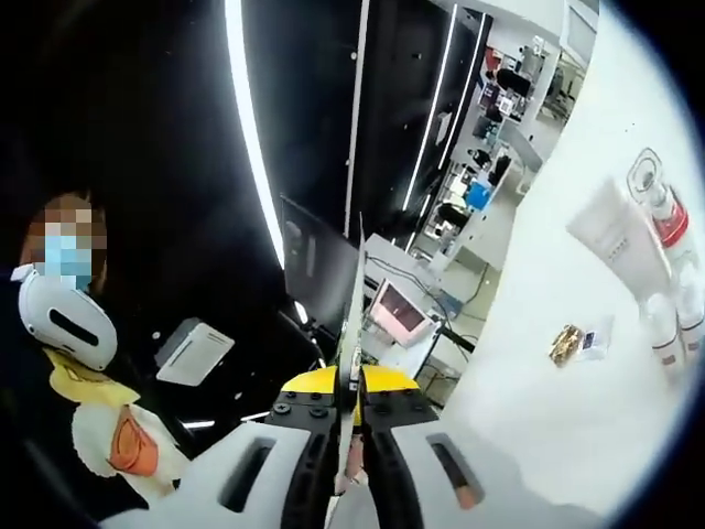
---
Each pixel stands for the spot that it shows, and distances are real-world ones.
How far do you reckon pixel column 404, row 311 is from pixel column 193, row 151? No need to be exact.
They're about 2.0 meters apart.
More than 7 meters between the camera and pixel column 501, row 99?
nope
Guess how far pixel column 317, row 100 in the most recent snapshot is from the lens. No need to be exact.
It's about 2.1 meters away.
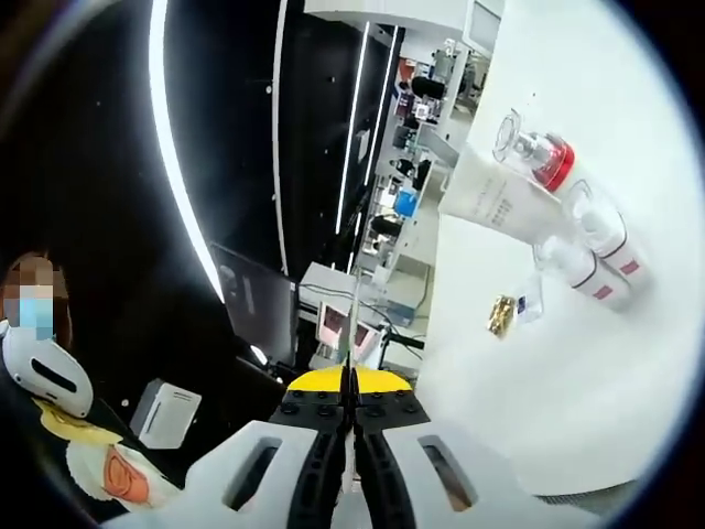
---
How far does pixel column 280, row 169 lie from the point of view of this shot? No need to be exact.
Somewhere near 3.1 meters.
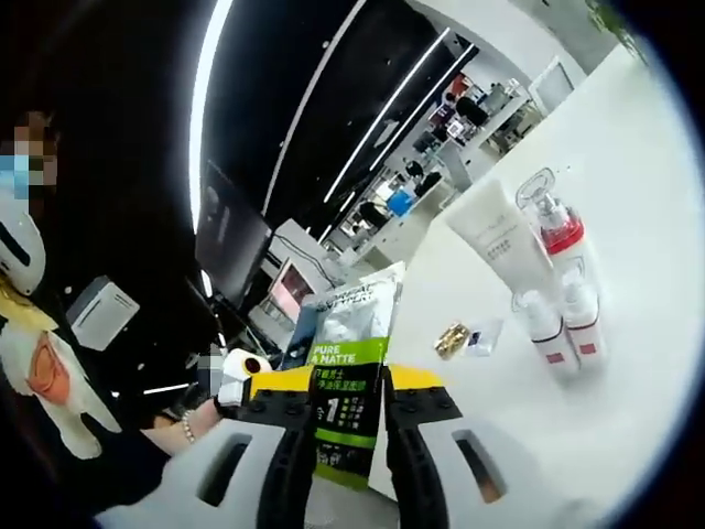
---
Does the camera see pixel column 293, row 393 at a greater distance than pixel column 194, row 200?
nope
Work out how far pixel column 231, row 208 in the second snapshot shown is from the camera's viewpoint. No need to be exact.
About 2.5 meters.
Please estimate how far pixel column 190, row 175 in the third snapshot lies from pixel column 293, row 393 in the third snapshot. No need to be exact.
Roughly 2.3 meters.
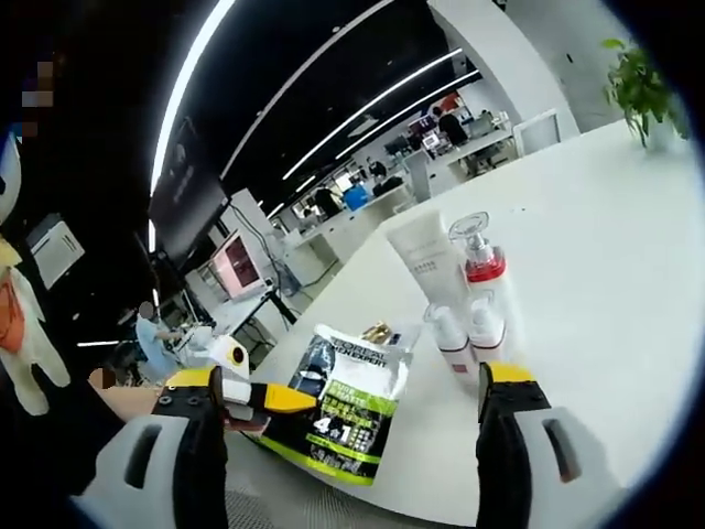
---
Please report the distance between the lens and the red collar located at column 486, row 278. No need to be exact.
0.2 meters or so.
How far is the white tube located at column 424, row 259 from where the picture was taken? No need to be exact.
Approximately 0.2 meters.
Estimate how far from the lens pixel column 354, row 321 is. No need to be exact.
0.5 meters.
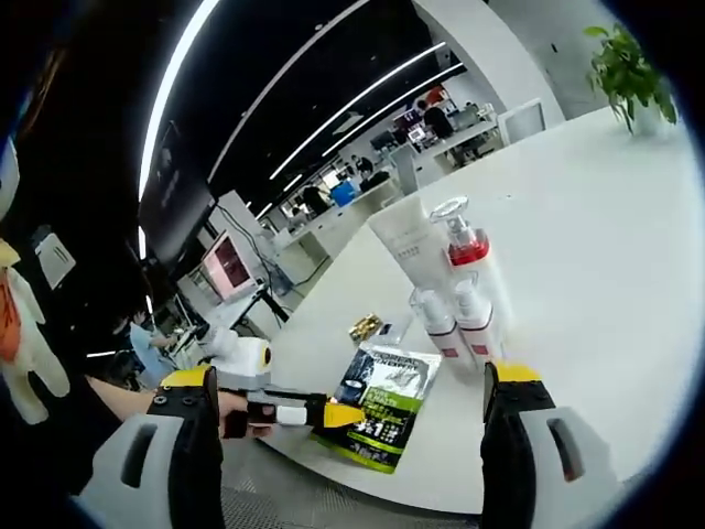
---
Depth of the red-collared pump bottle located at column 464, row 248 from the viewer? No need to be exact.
I'd estimate 0.2 meters.
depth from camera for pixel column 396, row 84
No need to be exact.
4.1 meters, roughly.
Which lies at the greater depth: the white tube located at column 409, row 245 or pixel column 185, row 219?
It would be pixel column 185, row 219.
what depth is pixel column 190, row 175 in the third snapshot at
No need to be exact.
Around 1.7 meters.
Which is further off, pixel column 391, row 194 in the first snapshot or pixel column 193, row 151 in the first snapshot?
That's pixel column 391, row 194 in the first snapshot.
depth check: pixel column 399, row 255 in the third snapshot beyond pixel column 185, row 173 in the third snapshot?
yep
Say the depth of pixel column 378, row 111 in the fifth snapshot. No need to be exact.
It's 4.7 meters away.
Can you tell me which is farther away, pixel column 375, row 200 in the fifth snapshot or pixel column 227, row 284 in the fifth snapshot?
Probably pixel column 375, row 200 in the fifth snapshot.
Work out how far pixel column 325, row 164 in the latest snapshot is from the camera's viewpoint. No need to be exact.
Around 5.3 meters.
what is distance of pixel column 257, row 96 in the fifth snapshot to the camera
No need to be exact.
The camera is 2.3 meters from pixel column 257, row 96 in the fifth snapshot.
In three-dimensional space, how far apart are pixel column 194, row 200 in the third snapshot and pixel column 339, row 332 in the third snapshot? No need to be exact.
Roughly 2.5 meters in a straight line.
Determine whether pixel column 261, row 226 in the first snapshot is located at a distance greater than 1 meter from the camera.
yep
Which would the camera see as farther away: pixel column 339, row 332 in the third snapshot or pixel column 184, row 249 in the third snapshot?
I think pixel column 184, row 249 in the third snapshot.
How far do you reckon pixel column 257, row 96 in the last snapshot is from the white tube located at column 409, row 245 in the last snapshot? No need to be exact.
Just about 3.4 meters.
